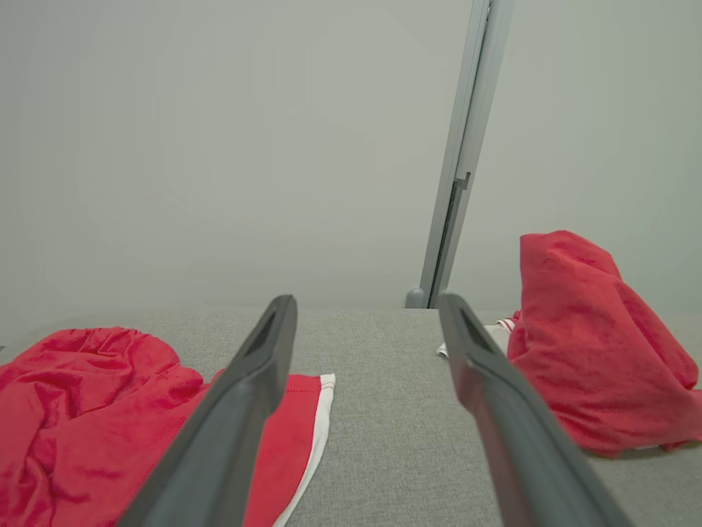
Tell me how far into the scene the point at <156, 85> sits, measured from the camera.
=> Looks like 59.4 cm.
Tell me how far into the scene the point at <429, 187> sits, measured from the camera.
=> Looks like 70.6 cm.
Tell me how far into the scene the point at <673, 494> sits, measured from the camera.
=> Looks like 22.1 cm.
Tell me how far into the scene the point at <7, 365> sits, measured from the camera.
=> Looks like 28.0 cm.
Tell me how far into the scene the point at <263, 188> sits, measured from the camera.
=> Looks like 67.7 cm.
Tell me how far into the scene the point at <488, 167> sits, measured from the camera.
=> Looks like 69.8 cm.
